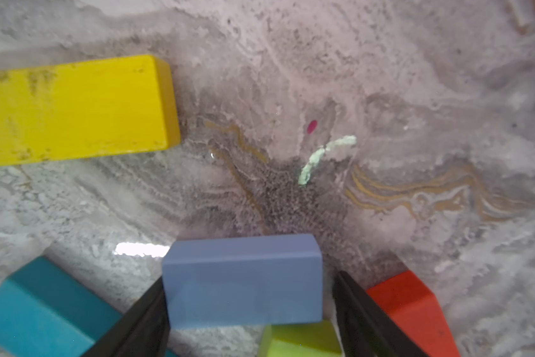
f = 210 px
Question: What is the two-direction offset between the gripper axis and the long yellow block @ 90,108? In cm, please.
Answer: Go 5.4 cm to the left and 7.1 cm up.

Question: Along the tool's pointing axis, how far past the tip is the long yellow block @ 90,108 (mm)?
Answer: 7 mm from the fingertips.

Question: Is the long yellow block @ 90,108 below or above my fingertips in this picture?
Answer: The long yellow block @ 90,108 appears above the fingertips in the picture.

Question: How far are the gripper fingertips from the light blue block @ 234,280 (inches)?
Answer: Roughly 0.8 in.

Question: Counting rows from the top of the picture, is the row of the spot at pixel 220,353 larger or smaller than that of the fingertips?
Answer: The row number is larger for the spot at pixel 220,353.

